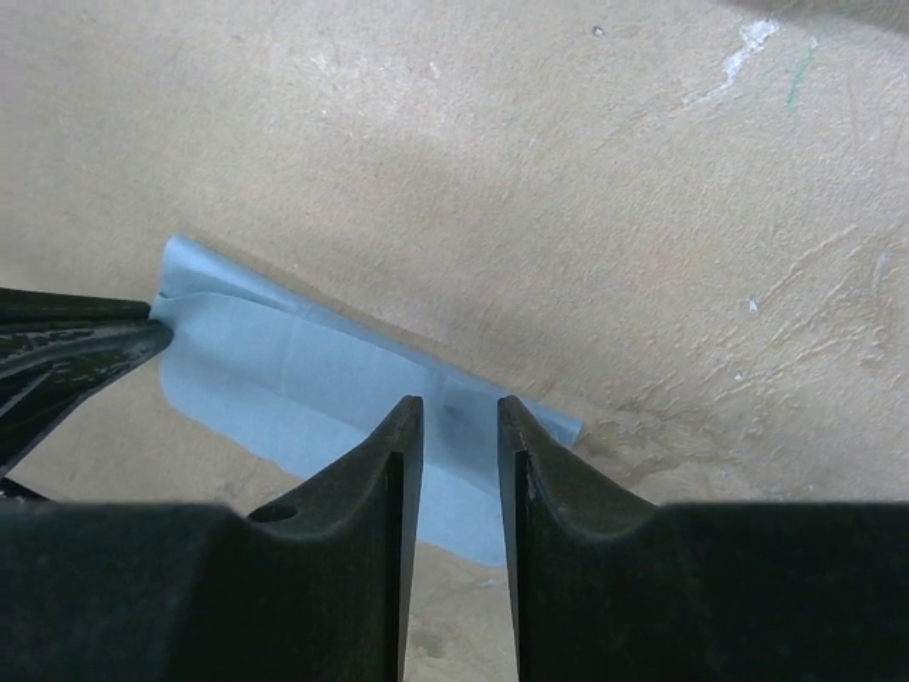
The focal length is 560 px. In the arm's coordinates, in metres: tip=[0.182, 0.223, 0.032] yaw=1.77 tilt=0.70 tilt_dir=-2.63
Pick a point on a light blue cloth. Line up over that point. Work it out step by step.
Light blue cloth: pixel (281, 375)
Going straight down, the gripper lands at: (476, 387)
Error right in the image ≈ -0.063 m
Error up in the image ≈ 0.000 m
Image right, in the arm's axes = (cos(yaw), sin(yaw)) = (cos(1.77), sin(1.77)) = (-0.198, 0.980)
Image up, in the arm's axes = (-sin(yaw), cos(yaw)) = (-0.980, -0.198)
Move = error right × image right + error up × image up = -0.063 × (-0.198, 0.980) + 0.000 × (-0.980, -0.198) = (0.012, -0.062) m
Target = tip + move = (0.182, 0.223) + (0.012, -0.062) = (0.194, 0.161) m
Distance to move = √(0.012² + (-0.062)²) = 0.063 m
Lined up already (within 0.02 m)? 0.063 ≥ 0.02, so no
